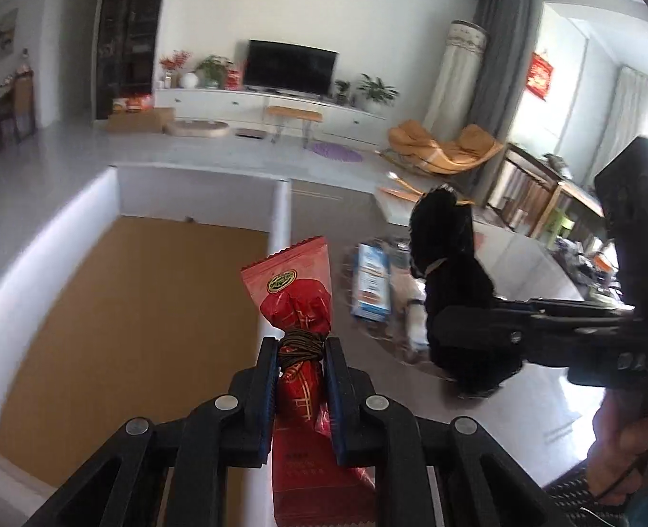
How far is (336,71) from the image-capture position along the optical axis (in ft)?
8.592

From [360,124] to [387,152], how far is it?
453mm

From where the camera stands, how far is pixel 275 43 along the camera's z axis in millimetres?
2374

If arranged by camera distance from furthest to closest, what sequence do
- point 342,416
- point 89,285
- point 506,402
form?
1. point 506,402
2. point 89,285
3. point 342,416

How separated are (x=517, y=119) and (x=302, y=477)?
3.097 meters

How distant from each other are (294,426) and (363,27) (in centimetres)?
339.4

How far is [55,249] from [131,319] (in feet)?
0.469

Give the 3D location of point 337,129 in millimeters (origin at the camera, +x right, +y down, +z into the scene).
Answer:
(166, -1398, 2861)

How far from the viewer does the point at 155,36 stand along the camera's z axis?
2.036m

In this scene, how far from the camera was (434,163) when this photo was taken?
212.3 cm

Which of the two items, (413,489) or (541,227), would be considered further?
(541,227)

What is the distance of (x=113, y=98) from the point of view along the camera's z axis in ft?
7.295

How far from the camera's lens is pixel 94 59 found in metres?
1.968

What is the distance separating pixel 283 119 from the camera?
272.4 cm

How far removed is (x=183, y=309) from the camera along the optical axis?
12.99 inches

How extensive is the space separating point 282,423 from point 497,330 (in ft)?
0.430

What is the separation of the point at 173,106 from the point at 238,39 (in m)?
0.994

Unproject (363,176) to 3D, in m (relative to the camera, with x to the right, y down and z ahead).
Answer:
(0.326, -0.704, 2.321)

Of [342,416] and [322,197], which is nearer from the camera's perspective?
[342,416]

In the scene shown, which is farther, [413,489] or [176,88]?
[176,88]

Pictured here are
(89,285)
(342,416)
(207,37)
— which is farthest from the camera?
(207,37)

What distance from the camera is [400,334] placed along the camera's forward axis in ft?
1.291

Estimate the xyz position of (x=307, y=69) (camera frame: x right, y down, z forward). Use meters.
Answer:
(-0.121, -2.009, 2.571)
